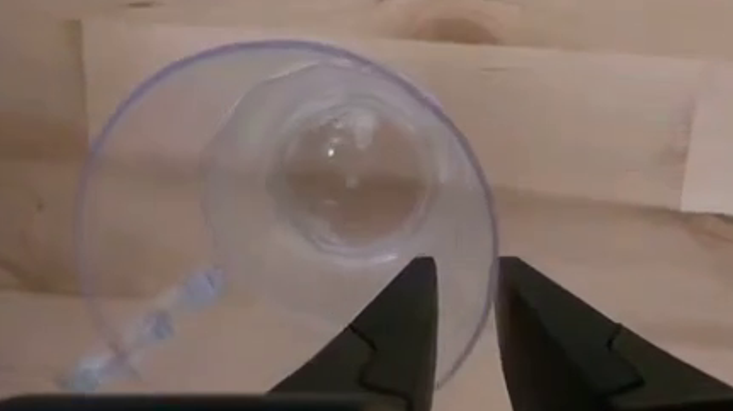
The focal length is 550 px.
- Where along the depth axis is pixel (111, 33), counting from the camera? In meters, please. Leave out the unit.
= 0.177
- Pixel (313, 270) nearer to the lens than pixel (483, 24)?
= No.
- depth of pixel (434, 284)
In meters, please. Leave out the unit.
= 0.091
- Determine the distance from pixel (402, 123) to pixel (434, 284). In meters, please. Leave out the unit.
= 0.088
- i need the depth for pixel (414, 11)
In meters, please. Leave out the unit.
= 0.162
- Find the distance between pixel (494, 84) and pixel (111, 33). In meters, please. Leave out the unit.
= 0.120
- Estimate the camera's range to pixel (402, 123). In meters, please. Leave out the unit.
= 0.170
